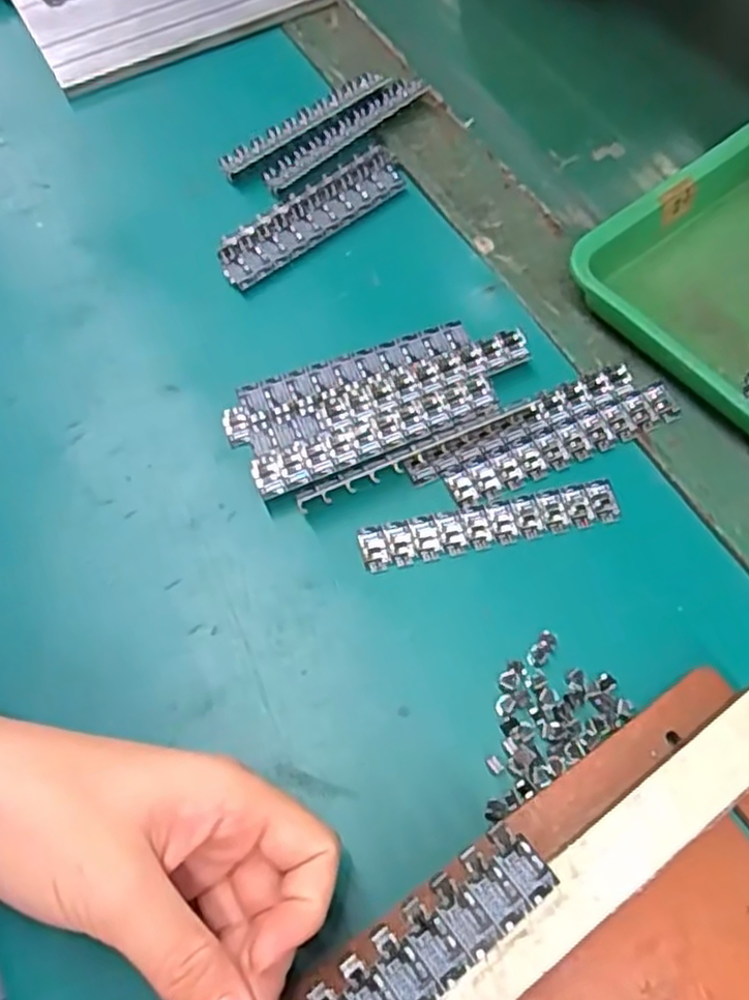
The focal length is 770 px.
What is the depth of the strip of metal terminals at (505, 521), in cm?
32.0
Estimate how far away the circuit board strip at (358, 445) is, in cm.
33.6
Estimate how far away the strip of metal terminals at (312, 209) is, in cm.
39.9
